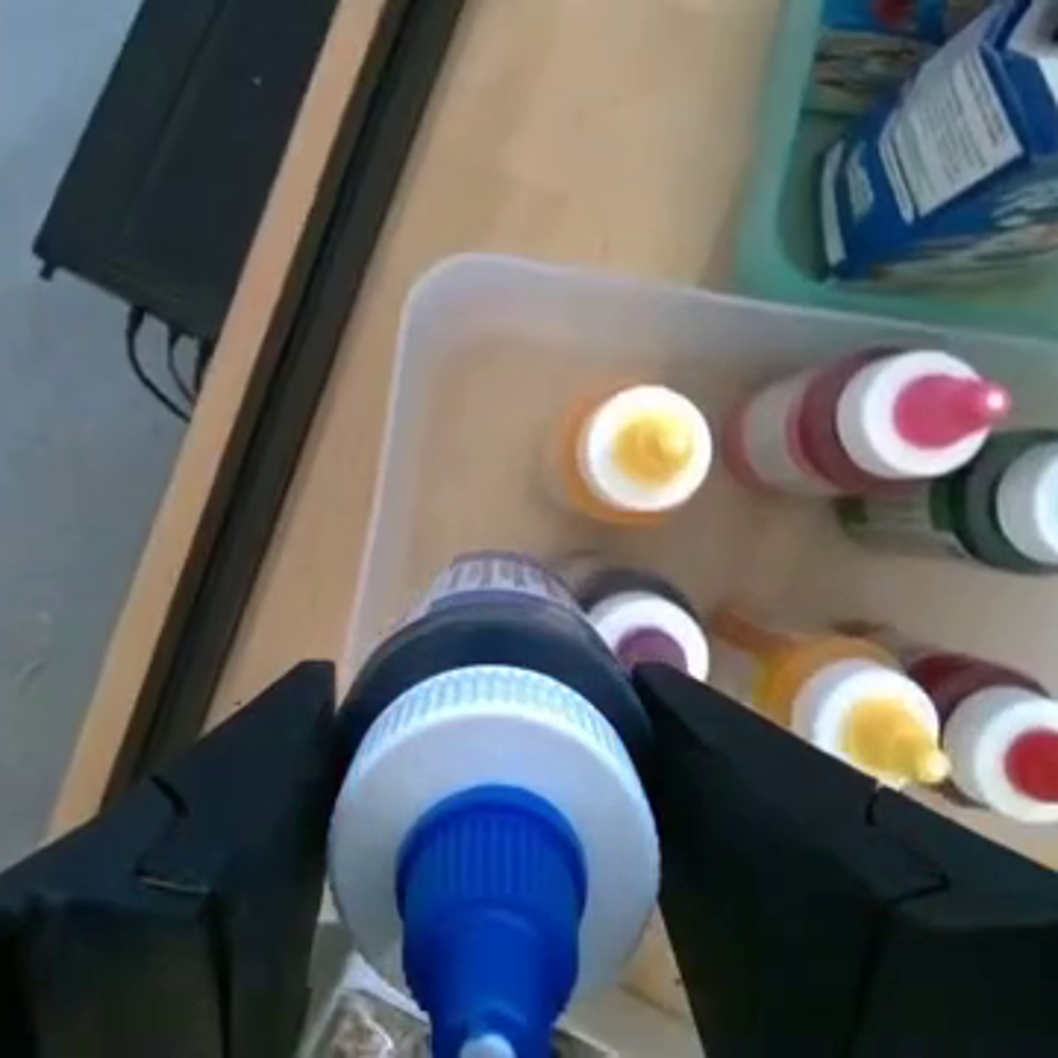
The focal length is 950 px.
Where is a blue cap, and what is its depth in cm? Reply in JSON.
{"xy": [489, 865], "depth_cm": 7.1}
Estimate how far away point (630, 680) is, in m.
0.100
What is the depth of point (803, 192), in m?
0.285
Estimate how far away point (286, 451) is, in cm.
29.3
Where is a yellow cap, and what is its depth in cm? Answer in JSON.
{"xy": [889, 745], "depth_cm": 19.9}
